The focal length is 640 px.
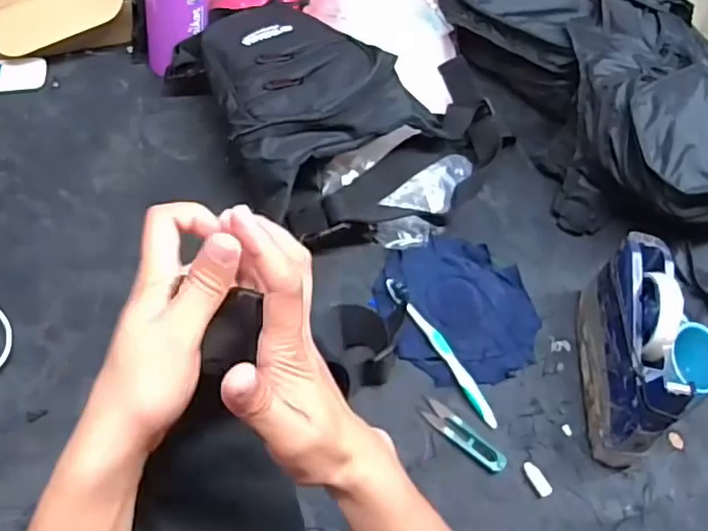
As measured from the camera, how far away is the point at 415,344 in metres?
0.619

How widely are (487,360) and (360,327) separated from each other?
142mm

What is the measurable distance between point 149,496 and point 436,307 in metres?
0.371

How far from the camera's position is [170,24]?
72.3 centimetres

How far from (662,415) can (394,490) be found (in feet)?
1.116

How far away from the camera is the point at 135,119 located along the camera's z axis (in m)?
0.735

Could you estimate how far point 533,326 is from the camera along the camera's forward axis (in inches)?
26.68

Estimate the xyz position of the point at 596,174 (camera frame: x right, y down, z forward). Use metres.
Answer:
(0.312, -0.108, 0.766)

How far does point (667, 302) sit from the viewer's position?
57.7cm

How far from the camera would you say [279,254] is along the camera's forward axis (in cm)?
29.8

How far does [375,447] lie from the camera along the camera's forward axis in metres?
0.346

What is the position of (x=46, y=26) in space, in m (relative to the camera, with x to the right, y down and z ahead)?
(-0.385, -0.318, 0.726)

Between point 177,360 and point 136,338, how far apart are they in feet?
0.069

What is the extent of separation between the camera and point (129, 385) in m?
0.263

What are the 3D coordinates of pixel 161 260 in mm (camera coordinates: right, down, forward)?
(-92, -2, 300)

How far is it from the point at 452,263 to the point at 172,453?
391 millimetres

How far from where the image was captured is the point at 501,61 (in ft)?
2.972
